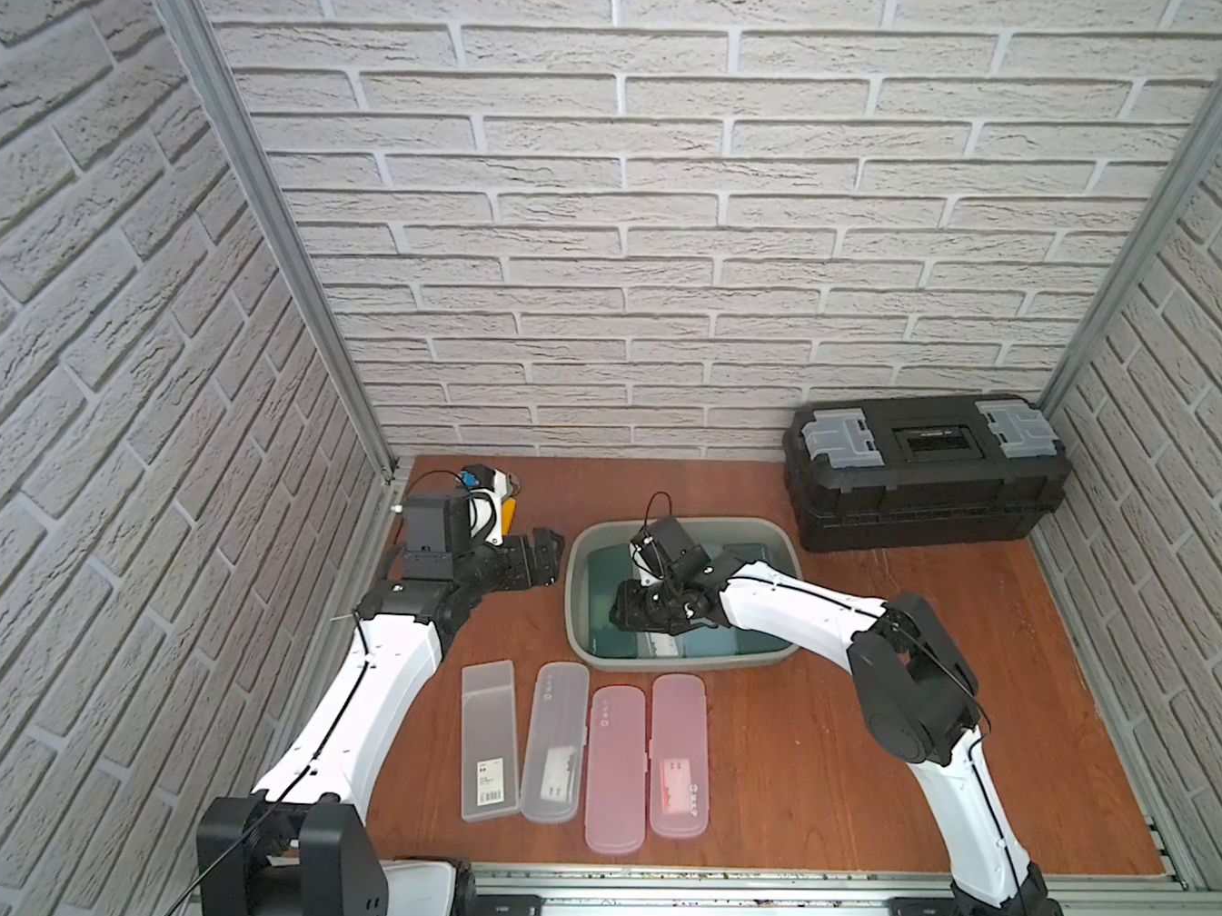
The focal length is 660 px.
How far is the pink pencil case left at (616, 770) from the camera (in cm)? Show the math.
Edges: (616, 684), (616, 855)
True size ≈ 22.0 cm
Apparent size = 855 − 684 = 171 px
Depth = focal length × true size ÷ apparent size = 660 × 22.0 ÷ 171 = 84.9 cm
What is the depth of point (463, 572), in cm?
67.6
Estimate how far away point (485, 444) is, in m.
1.237
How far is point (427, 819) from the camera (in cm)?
83.9
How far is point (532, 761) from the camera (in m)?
0.872
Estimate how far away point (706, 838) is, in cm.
82.3
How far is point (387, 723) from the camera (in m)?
0.506
